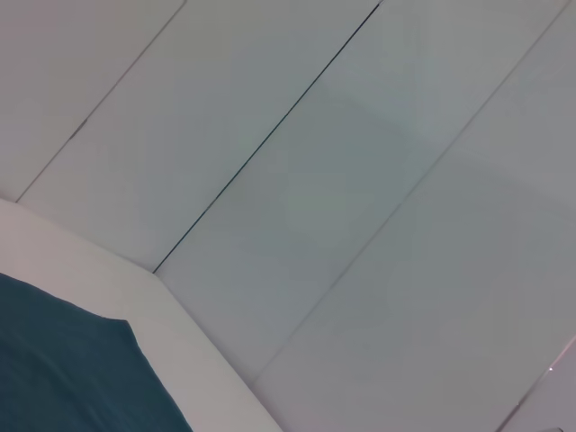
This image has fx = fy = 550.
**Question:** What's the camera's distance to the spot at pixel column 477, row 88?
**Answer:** about 109.5 cm

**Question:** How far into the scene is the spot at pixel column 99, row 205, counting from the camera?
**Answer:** about 108.8 cm

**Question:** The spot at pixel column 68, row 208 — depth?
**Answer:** about 104.6 cm

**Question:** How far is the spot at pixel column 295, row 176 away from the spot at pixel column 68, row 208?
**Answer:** about 46.7 cm

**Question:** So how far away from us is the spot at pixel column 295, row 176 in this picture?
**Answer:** about 120.3 cm

